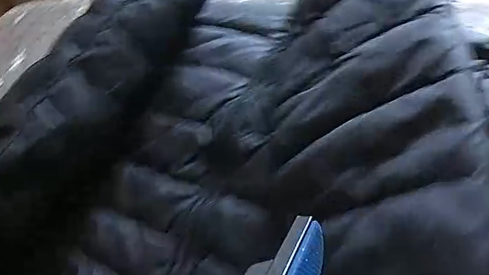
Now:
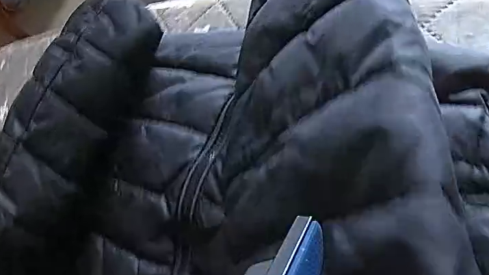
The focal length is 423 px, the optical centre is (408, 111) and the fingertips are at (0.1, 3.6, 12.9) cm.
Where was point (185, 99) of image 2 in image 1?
[228, 51]
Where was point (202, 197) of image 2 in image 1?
[240, 129]
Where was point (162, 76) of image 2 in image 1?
[204, 32]
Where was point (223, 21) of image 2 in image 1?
out of view
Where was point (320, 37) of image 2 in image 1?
out of view
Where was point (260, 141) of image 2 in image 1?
[316, 67]
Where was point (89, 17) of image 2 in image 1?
out of view
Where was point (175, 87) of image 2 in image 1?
[219, 40]
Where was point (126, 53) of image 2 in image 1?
[186, 2]
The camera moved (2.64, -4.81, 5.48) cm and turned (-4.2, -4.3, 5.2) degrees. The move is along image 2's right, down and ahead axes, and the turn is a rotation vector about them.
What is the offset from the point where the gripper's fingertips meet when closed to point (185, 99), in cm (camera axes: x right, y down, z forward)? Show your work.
Match in image 1: (228, 51)
Lens distortion: too large to triangulate
Depth by eye ≈ 22.6 cm
Right of the camera ≈ -13.2 cm
Down from the camera ≈ -0.7 cm
From the fingertips = (right, down, depth) − fingertips = (-13.2, -0.7, 22.6) − (0.1, 3.6, 12.9) = (-13.3, -4.3, 9.7) cm
If I closed now, would that point be between the fingertips? no
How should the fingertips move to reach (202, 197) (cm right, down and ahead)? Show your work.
Match in image 1: (240, 129)
Lens distortion: too large to triangulate
Depth by eye ≈ 19.4 cm
Right of the camera ≈ -10.5 cm
Down from the camera ≈ 4.4 cm
From the fingertips = (right, down, depth) − fingertips = (-10.5, 4.4, 19.4) − (0.1, 3.6, 12.9) = (-10.6, 0.8, 6.5) cm
If I closed now, would that point be between the fingertips? no
